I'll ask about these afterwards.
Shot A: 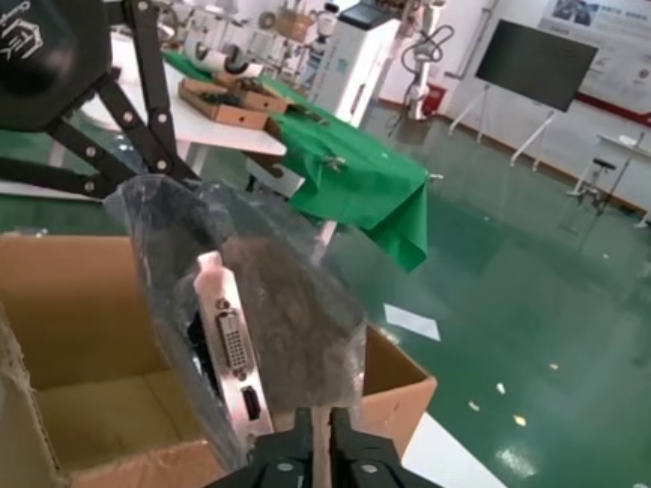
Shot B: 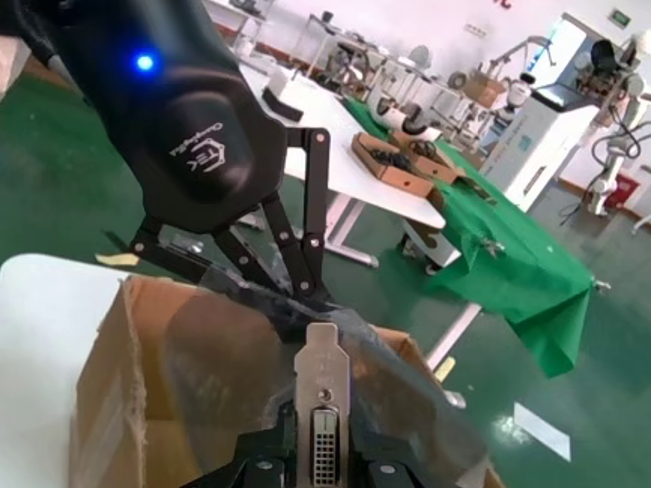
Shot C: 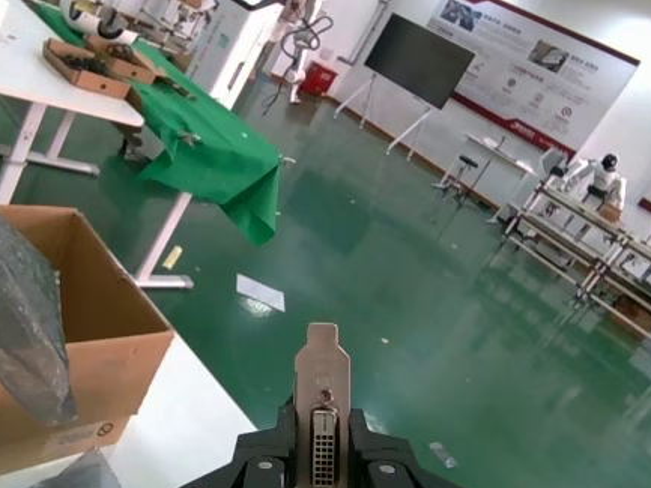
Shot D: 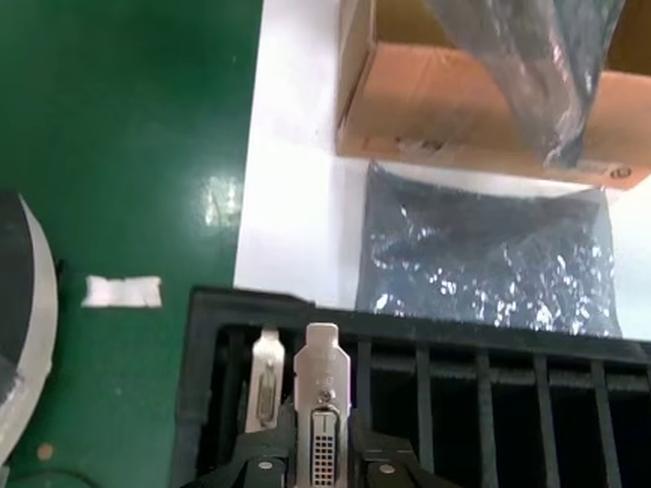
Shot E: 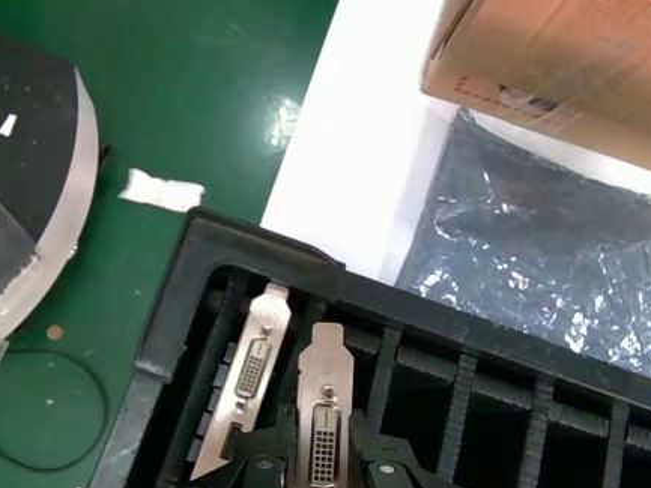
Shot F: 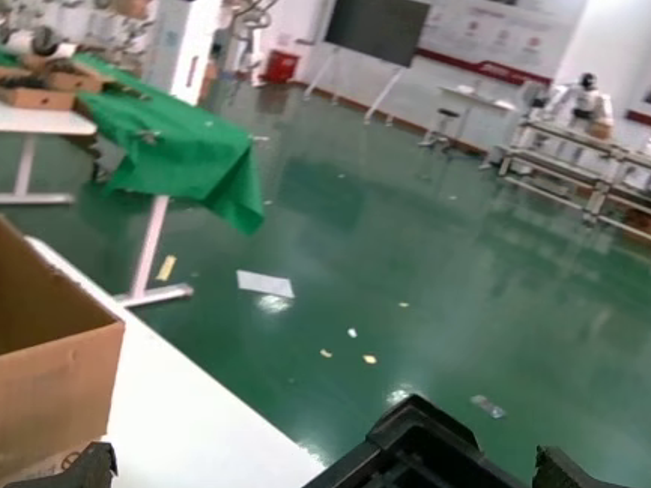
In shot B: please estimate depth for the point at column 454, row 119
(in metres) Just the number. 6.42
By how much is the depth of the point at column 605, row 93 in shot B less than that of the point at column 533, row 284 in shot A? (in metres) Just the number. 0.79
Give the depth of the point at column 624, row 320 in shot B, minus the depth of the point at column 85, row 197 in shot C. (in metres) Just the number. 1.71
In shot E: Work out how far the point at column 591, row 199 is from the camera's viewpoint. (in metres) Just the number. 0.45
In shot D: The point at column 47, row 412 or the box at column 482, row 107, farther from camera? point at column 47, row 412
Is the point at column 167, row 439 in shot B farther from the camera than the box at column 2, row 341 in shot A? yes
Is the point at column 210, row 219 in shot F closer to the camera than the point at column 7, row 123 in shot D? no
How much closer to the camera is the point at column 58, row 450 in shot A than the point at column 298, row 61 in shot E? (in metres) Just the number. 0.74
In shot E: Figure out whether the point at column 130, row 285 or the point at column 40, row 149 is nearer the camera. point at column 40, row 149
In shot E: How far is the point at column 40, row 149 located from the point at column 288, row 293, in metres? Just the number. 0.71
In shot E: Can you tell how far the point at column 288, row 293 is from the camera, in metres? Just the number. 0.27
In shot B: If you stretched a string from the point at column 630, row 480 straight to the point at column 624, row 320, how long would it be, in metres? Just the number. 2.19
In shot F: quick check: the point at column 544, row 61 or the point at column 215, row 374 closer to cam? point at column 215, row 374
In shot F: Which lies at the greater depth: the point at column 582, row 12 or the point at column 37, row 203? point at column 582, row 12
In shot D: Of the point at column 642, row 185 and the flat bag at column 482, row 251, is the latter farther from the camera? no
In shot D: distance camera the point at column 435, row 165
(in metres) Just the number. 0.58
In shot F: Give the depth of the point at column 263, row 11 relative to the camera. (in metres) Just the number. 3.14
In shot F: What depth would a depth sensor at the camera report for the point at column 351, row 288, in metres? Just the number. 2.95
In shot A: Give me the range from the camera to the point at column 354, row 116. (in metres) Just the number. 3.32
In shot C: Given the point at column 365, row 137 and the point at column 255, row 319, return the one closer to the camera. point at column 255, row 319
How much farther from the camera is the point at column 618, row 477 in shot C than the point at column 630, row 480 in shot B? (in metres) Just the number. 0.66
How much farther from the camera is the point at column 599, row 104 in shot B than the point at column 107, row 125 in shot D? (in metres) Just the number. 1.72
